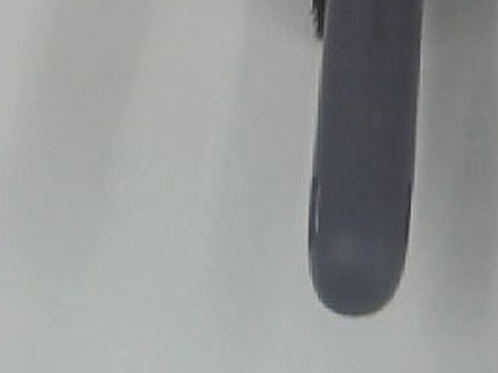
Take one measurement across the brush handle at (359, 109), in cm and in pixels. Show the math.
Physical size ≈ 2.8 cm
Opposite edges: (318, 108), (416, 111)
Size in pixels = √((416 − 318)² + (111 − 108)²) = 98 px
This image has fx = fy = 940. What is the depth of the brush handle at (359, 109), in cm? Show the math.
Depth = focal length × physical size ÷ size in pixels = 940 × 2.8 ÷ 98 = 26.9 cm
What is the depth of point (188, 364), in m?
0.404
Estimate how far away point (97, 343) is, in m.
0.414
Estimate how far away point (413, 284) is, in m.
0.387
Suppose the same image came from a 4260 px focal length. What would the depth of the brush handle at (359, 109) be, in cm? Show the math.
Depth = focal length × physical size ÷ size in pixels = 4260 × 2.8 ÷ 98 = 121.7 cm
